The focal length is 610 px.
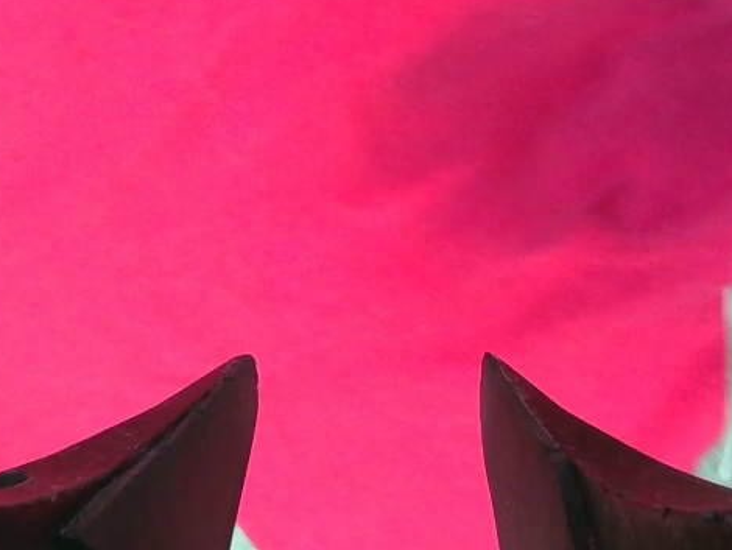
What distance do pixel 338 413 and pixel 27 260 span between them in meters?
0.121

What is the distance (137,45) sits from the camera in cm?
17.5

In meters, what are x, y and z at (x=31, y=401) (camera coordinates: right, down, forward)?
(-0.132, 0.050, 0.243)

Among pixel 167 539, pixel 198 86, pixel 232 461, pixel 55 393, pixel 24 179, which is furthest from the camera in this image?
pixel 55 393

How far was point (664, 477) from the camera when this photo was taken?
0.249 feet

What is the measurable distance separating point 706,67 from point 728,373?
0.340 feet

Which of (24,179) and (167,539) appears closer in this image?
(167,539)

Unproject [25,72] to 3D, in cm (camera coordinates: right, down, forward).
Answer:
(-9.9, -5.9, 18.2)

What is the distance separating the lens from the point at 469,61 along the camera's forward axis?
0.546 ft

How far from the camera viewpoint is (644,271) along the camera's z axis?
18.7 centimetres

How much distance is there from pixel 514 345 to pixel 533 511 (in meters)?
0.118

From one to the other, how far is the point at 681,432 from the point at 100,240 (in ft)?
0.696

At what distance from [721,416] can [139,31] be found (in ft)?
0.736

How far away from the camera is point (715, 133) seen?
16.7 centimetres

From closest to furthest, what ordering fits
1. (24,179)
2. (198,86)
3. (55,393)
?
(198,86)
(24,179)
(55,393)

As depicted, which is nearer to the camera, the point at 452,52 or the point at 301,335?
the point at 452,52

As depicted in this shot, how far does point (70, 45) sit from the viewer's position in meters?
0.177

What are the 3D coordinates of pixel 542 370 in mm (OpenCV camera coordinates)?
(61, 33, 209)

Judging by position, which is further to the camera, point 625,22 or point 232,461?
point 625,22

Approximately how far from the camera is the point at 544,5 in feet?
0.517

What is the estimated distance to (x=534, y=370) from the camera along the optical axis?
209 millimetres

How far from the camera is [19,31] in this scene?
17.7 cm

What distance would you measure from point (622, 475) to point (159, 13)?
0.531ft
